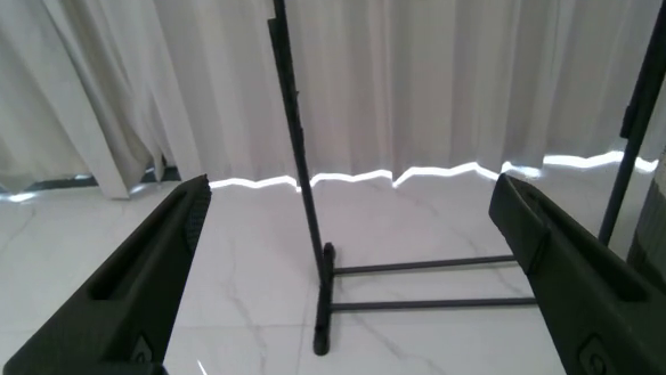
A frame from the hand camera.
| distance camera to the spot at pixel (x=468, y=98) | 58.9 inches |
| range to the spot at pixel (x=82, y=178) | 70.6 inches |
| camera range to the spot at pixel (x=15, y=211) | 65.5 inches |
